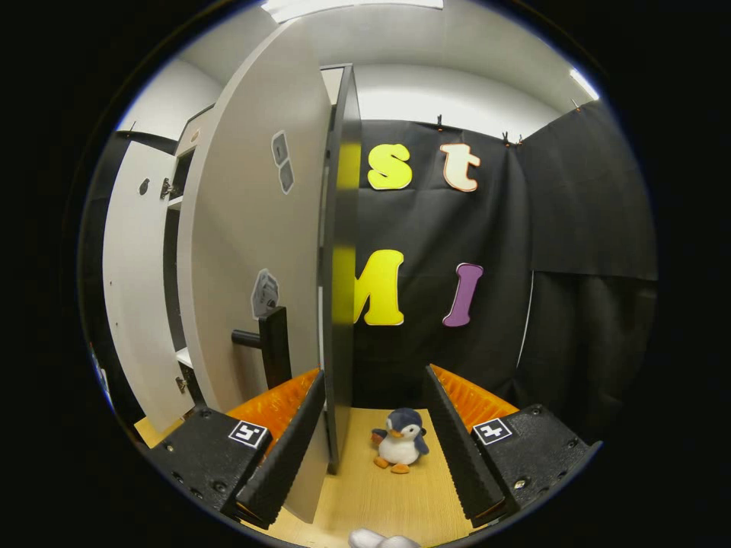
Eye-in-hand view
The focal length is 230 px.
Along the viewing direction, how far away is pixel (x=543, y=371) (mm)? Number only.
662
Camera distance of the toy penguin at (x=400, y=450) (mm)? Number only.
407
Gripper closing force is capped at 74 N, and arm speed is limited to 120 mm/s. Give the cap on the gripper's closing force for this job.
74 N
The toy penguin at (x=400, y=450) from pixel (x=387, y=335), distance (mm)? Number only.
527
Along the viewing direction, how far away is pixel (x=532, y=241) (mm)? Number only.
813
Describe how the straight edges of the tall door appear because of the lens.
Curved by fisheye distortion
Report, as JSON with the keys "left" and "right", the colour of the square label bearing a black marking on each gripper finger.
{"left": "white", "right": "white"}
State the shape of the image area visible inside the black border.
Roughly circular
